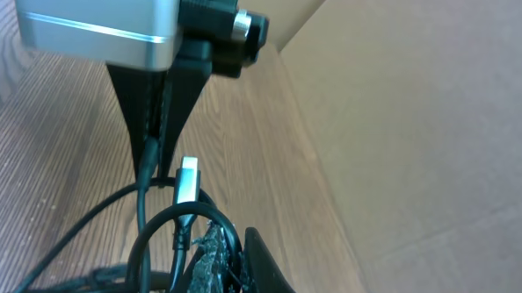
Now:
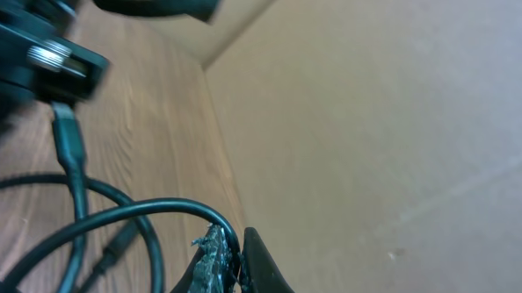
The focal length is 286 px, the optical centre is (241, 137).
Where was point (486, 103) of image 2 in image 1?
out of view
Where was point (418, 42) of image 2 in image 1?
out of view
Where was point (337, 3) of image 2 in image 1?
out of view
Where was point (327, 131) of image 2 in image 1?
[429, 102]
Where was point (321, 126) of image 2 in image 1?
[421, 98]
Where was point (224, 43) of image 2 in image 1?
[299, 21]
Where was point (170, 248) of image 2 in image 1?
[264, 225]
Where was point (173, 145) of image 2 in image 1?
[257, 126]
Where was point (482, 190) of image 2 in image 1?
out of view
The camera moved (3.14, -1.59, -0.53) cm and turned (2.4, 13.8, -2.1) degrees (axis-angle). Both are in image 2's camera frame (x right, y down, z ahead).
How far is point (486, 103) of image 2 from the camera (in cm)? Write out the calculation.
In image 1: out of view, so can't triangulate
Depth by eye ≈ 39.8 cm
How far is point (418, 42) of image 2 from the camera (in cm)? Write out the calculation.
In image 1: out of view, so can't triangulate
Depth by eye ≈ 50.0 cm
